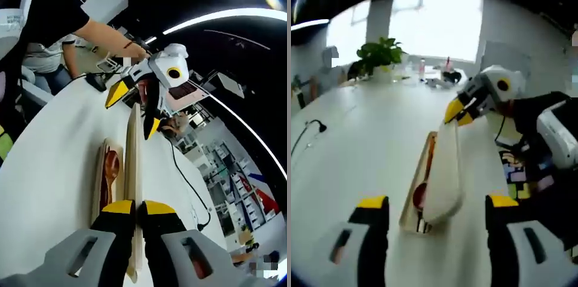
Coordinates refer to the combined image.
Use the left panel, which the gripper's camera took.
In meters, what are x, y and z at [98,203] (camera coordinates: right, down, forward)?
(-0.069, 0.093, 0.169)

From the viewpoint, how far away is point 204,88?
162.5 cm

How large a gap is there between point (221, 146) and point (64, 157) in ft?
18.609

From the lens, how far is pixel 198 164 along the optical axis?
126.45 inches

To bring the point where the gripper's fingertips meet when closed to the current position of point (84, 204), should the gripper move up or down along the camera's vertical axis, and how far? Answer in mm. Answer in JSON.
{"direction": "down", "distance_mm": 38}

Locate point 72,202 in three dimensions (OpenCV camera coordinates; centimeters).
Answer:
(-10.2, 8.7, 14.7)

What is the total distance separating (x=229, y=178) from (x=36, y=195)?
5.187m

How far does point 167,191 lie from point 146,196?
12.7 cm

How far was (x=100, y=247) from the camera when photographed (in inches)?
1.73

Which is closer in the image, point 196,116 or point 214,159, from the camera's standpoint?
point 214,159

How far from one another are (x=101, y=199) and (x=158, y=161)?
32.2 cm

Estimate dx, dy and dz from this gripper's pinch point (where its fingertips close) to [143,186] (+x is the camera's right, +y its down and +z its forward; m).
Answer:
(-0.006, 0.054, 0.182)

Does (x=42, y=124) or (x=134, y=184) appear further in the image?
(x=42, y=124)

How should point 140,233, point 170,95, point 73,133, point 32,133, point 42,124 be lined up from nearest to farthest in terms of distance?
point 140,233
point 32,133
point 42,124
point 73,133
point 170,95

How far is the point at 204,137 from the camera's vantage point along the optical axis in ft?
17.477

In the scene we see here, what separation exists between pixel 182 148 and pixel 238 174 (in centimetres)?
268.8

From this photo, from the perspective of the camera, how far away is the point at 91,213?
0.523ft

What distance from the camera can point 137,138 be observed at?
6.31 inches

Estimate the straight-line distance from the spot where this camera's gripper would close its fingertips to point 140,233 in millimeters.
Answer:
44

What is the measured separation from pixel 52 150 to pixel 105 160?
3.94 inches

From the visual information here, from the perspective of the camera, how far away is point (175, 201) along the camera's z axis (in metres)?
0.390

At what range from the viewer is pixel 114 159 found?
242 mm

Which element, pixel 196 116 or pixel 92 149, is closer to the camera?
pixel 92 149

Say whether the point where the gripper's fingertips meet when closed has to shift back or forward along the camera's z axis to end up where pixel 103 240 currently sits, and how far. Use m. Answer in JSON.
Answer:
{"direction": "back", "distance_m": 0.079}

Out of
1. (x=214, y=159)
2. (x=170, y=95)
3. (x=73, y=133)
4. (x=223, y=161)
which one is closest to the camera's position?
(x=73, y=133)

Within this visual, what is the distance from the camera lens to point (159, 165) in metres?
0.468

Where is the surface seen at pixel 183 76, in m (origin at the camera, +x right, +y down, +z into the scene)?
(0.080, -0.133, 0.216)
